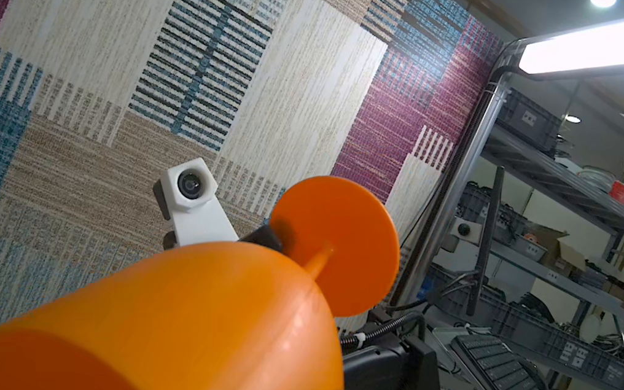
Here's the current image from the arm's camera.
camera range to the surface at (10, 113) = 589 millimetres
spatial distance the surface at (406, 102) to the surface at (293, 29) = 253 millimetres
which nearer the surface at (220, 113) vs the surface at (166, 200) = the surface at (166, 200)
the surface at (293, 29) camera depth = 694 millimetres
